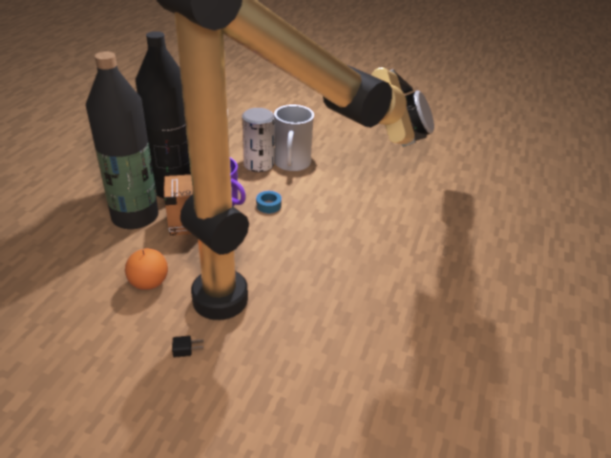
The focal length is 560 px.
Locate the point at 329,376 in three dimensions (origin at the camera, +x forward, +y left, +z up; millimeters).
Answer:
(790, -35, -209)

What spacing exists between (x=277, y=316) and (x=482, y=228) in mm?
453

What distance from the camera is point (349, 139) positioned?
4.292 feet

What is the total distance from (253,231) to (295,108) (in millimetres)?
314

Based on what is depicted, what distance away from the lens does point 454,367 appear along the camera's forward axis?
81.2 centimetres

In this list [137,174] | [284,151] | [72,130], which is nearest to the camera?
[137,174]

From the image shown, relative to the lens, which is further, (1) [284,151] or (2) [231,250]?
(1) [284,151]

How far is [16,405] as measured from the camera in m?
0.733

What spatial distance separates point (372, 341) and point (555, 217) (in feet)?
1.687

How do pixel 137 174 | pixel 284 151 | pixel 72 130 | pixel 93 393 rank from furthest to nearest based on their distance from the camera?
pixel 72 130 → pixel 284 151 → pixel 137 174 → pixel 93 393

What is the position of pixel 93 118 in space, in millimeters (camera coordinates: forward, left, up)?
(886, 338, 176)

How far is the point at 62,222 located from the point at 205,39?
578mm

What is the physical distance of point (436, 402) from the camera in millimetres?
765

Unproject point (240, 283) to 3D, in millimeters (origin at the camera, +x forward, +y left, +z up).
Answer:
(876, 103, -86)

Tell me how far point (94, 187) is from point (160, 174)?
15.8 centimetres

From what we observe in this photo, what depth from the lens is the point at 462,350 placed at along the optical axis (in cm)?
83.7

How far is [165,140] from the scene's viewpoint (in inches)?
39.85

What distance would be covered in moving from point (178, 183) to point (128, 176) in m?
0.085

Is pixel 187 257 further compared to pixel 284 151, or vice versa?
pixel 284 151

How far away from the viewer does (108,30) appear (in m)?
1.776

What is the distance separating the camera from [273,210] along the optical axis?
1.073 meters

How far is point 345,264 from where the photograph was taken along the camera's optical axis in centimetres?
97.2
